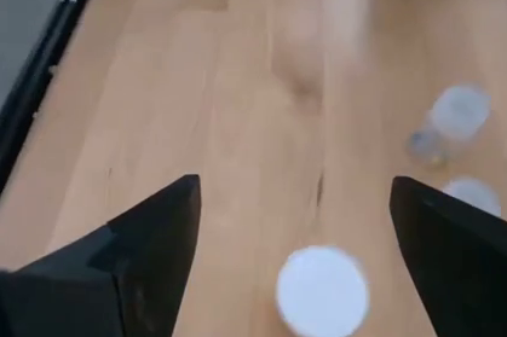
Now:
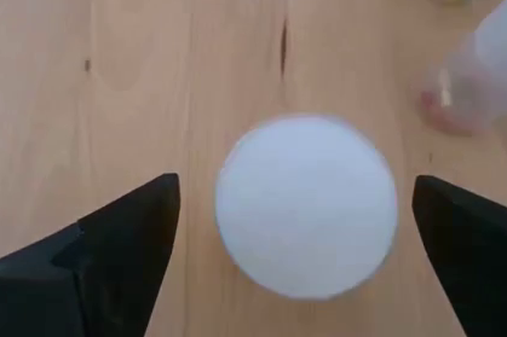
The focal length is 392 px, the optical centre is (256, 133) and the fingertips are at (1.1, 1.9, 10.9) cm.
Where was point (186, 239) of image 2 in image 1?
[254, 310]
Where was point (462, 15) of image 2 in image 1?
[442, 177]
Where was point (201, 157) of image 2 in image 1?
[264, 264]
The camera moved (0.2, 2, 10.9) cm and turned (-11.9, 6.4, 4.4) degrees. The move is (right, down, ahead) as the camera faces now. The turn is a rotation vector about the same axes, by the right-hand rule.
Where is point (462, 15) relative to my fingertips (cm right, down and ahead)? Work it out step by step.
Same point in image 1: (442, 177)
Lens distortion: small
Corrected for the turn = (442, 177) rotated by (11.9, -6.4, -4.4) degrees = (391, 83)
Shift in x = 391 - 462 = -71 px
Pixels from centre = 391 - 256 = 135 px
Depth = (focal length * move right - pixels from centre * move ahead) / shift = (392 * 0.2 - 135 * 10.9) / (-71) = (78.4 - 1471.5) / (-71) = -1393.1 / (-71) = 19.6 cm
Right of the camera = (x - centre x) * depth / focal length = (462 - 256) * 19.6 / 392 = 10.3 cm
Down from the camera = (y - centre y) * depth / focal length = (15 - 133) * 19.6 / 392 = -5.9 cm
Offset = (right, down, depth) - fingertips = (10.3, -5.9, 19.6) - (1.1, 1.9, 10.9) = (9.2, -7.8, 8.7) cm
Between the fingers? no
